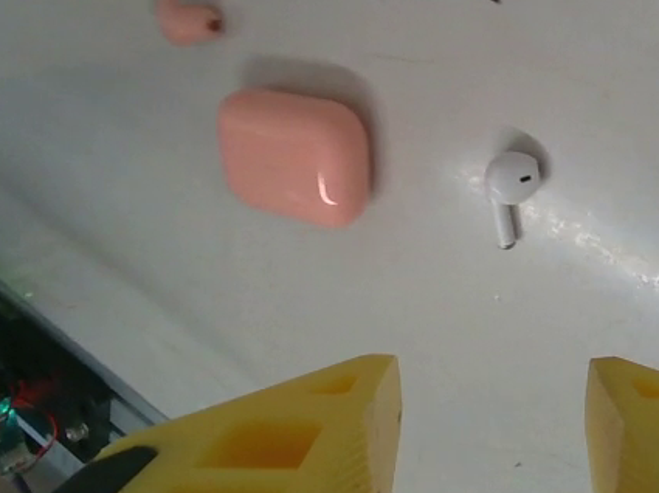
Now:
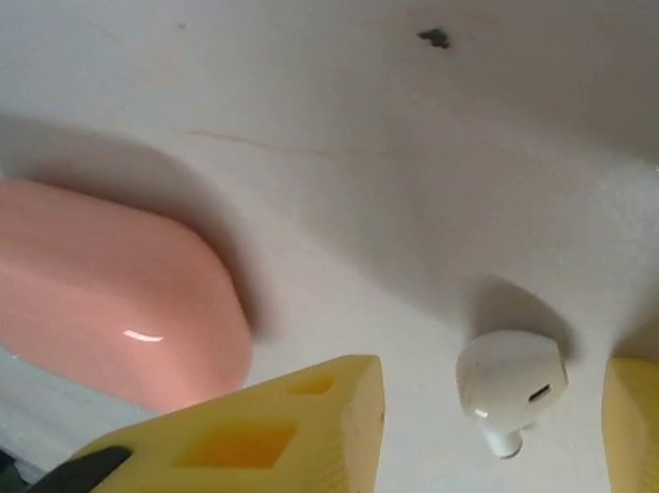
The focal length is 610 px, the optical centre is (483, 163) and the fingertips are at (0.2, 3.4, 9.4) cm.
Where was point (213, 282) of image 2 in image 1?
[359, 139]
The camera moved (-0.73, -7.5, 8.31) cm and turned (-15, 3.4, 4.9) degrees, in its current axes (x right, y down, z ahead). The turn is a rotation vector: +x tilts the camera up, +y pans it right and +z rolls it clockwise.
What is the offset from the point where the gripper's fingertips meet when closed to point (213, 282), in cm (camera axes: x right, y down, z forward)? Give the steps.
In image 1: (359, 139)
Lens distortion: small
With the camera's turn undone = (359, 139) rotated by (15, -3.4, -4.9) degrees = (305, -15)
Disparity in y = -15 − 282 = -297 px
Pixels from centre = -15 − 163 = -178 px
Depth = (focal length × move down − pixels from centre × move ahead) ÷ disparity = (610 × (-7.5) − (-178) × 8.31) ÷ (-297) = (-4575 − (-1479.18)) ÷ (-297) = -3095.82 ÷ (-297) = 10.4 cm
Right of the camera = (x − centre x) × depth ÷ focal length = (213 − 483) × 10.4 ÷ 610 = -4.6 cm
Down from the camera = (y − centre y) × depth ÷ focal length = (282 − 163) × 10.4 ÷ 610 = 2.0 cm
From the fingertips = (right, down, depth) − fingertips = (-4.6, 2.0, 10.4) − (0.2, 3.4, 9.4) = (-4.8, -1.4, 1.0) cm
Between the fingers? maybe
